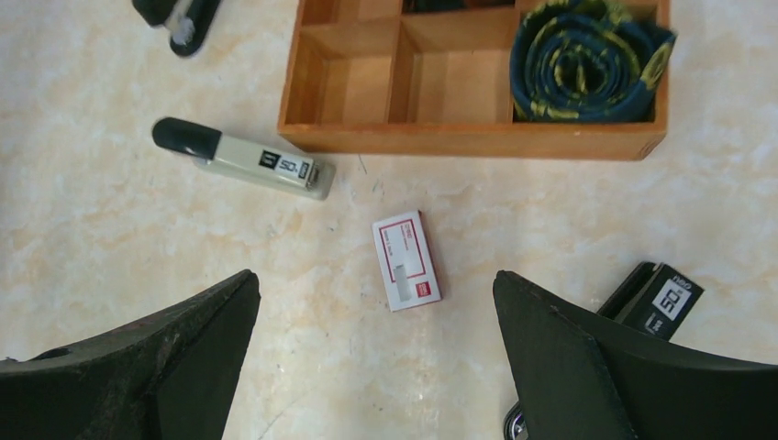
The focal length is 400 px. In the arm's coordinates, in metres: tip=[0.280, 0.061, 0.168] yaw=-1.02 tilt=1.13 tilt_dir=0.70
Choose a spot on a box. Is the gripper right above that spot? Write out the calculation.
Box: pixel (398, 231)
Where the gripper would land: (445, 299)
Offset right in the image ~ -0.032 m
Offset up in the image ~ 0.050 m
Image right, in the arm's axes = (cos(yaw), sin(yaw)) = (cos(-1.02), sin(-1.02)) = (0.523, -0.852)
Image up, in the arm's axes = (-sin(yaw), cos(yaw)) = (0.852, 0.523)
Move = offset right * image right + offset up * image up = -0.032 * (0.523, -0.852) + 0.050 * (0.852, 0.523) = (0.026, 0.053) m
Goal = tip + move = (0.280, 0.061) + (0.026, 0.053) = (0.306, 0.114) m
Distance to move = sqrt(0.026**2 + 0.053**2) = 0.059 m
Lined up (within 0.02 m)? 0.059 >= 0.02, so no
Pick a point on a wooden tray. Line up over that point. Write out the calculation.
Wooden tray: pixel (398, 87)
Where the gripper would land: (445, 299)
Offset right in the image ~ -0.025 m
Offset up in the image ~ 0.160 m
Image right, in the arm's axes = (cos(yaw), sin(yaw)) = (cos(-1.02), sin(-1.02)) = (0.523, -0.852)
Image up, in the arm's axes = (-sin(yaw), cos(yaw)) = (0.852, 0.523)
Move = offset right * image right + offset up * image up = -0.025 * (0.523, -0.852) + 0.160 * (0.852, 0.523) = (0.123, 0.105) m
Goal = tip + move = (0.280, 0.061) + (0.123, 0.105) = (0.403, 0.166) m
Distance to move = sqrt(0.123**2 + 0.105**2) = 0.162 m
Lined up before the move (within 0.02 m)? 0.162 >= 0.02, so no
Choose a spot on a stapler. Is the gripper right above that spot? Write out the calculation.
Stapler: pixel (195, 18)
Where the gripper would land: (445, 299)
Offset right in the image ~ -0.240 m
Offset up in the image ~ 0.281 m
Image right, in the arm's axes = (cos(yaw), sin(yaw)) = (cos(-1.02), sin(-1.02)) = (0.523, -0.852)
Image up, in the arm's axes = (-sin(yaw), cos(yaw)) = (0.852, 0.523)
Move = offset right * image right + offset up * image up = -0.240 * (0.523, -0.852) + 0.281 * (0.852, 0.523) = (0.114, 0.351) m
Goal = tip + move = (0.280, 0.061) + (0.114, 0.351) = (0.394, 0.412) m
Distance to move = sqrt(0.114**2 + 0.351**2) = 0.369 m
Lined up (within 0.02 m)? 0.369 >= 0.02, so no
